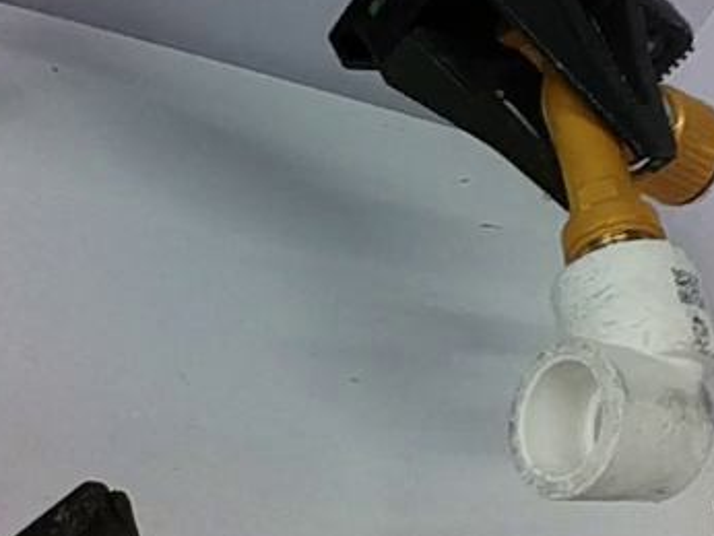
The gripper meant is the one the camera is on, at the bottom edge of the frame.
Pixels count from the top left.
- the short white pipe fitting at pixel [609, 413] forward distance from tips along the gripper's axis: 1.7 inches.
- the short white pipe fitting at pixel [609, 413] lateral side vs the fingertips: Right.
